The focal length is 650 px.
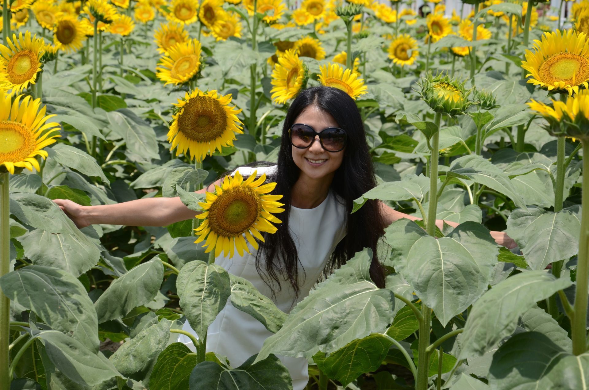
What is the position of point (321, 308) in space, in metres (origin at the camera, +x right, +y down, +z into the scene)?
(0.06, 0.26, 1.50)

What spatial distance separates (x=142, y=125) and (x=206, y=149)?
1.23 meters

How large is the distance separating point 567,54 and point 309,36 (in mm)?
2474

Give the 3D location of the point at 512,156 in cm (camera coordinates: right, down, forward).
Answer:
(102, -18, 306)

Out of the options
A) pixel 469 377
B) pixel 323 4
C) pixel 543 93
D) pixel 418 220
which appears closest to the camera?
pixel 469 377

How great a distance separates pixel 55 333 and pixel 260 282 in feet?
2.84

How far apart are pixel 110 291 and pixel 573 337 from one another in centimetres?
126

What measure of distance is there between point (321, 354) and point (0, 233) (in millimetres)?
1039

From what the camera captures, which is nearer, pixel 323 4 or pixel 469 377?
pixel 469 377

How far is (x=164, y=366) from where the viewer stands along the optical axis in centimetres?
184

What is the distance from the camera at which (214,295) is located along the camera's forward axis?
158 cm

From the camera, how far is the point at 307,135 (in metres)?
2.13

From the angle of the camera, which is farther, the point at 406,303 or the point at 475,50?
the point at 475,50

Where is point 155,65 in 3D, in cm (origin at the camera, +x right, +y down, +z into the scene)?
(-113, -105, 527)

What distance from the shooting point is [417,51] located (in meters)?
5.11

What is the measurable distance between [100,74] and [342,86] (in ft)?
5.38

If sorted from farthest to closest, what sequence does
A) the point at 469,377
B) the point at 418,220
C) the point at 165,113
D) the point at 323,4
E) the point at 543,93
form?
1. the point at 323,4
2. the point at 165,113
3. the point at 543,93
4. the point at 418,220
5. the point at 469,377

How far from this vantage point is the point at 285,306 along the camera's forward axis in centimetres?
235

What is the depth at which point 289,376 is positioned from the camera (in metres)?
1.74

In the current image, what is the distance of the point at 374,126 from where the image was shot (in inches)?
162

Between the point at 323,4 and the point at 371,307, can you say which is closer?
the point at 371,307

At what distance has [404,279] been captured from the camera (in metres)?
1.72

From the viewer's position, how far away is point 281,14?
15.2ft
